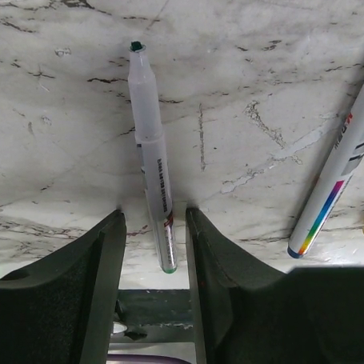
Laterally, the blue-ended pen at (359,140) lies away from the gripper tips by 2.7 in right.
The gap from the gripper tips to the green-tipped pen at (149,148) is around 2.0 in.
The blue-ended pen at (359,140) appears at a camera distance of 4.0 in.
